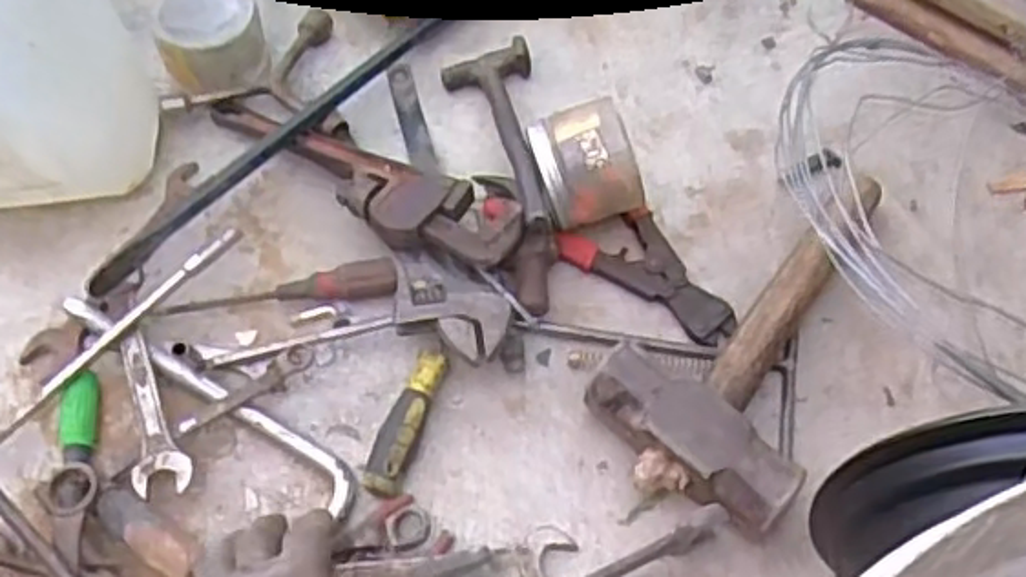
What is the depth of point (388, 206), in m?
0.751
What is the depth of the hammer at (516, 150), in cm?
76.6
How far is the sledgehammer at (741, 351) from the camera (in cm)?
69.3
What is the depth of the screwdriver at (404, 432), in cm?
68.1
